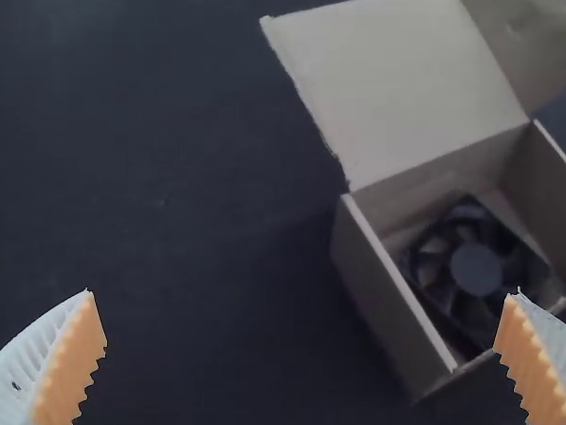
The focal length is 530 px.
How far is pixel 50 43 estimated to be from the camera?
0.540 metres

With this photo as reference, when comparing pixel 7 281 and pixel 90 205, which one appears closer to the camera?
pixel 7 281

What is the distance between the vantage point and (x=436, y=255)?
37.2 centimetres

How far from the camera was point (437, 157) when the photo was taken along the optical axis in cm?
33.6

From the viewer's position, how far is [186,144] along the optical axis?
0.450m

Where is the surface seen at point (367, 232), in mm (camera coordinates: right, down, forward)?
(49, 12, 304)

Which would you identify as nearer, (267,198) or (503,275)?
(503,275)

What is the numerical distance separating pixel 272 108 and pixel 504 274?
25.3 cm

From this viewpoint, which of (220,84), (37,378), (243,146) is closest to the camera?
(37,378)

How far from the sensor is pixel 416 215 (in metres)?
0.399

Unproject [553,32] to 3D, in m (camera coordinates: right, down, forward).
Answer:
(0.199, -0.135, 0.319)

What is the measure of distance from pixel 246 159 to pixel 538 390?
363 mm

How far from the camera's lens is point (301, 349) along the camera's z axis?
35.4cm

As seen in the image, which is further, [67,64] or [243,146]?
[67,64]

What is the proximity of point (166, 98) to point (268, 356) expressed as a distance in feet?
0.875

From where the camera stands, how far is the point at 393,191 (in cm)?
34.5

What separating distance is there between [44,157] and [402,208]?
0.325m

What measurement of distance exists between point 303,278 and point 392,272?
0.107 meters

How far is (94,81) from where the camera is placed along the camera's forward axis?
0.498 metres

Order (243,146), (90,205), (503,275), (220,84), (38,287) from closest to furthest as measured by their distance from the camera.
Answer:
(503,275) < (38,287) < (90,205) < (243,146) < (220,84)

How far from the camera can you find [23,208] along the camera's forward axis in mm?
414

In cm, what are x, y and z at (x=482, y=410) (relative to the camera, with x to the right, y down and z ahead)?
(14.1, 14.1, 32.6)

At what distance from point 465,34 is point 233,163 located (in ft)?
0.724
